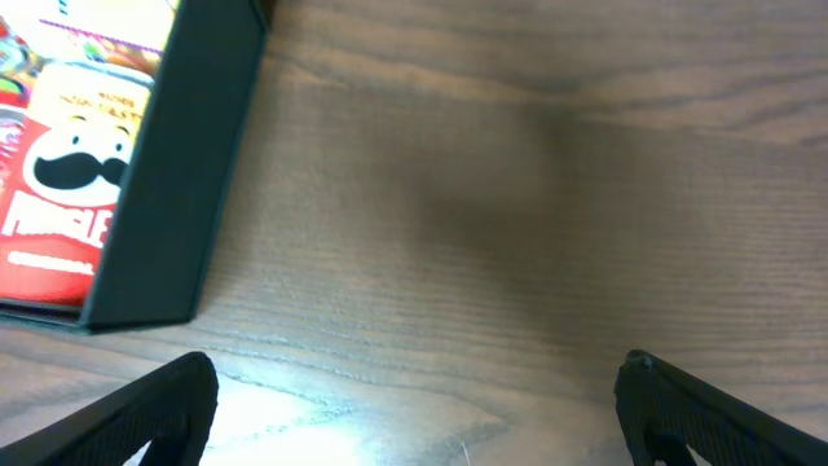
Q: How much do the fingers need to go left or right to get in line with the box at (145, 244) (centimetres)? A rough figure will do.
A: left 11 cm
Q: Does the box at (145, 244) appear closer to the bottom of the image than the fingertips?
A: no
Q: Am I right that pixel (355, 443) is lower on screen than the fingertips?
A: yes
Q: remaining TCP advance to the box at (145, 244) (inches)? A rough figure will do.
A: about 3 in
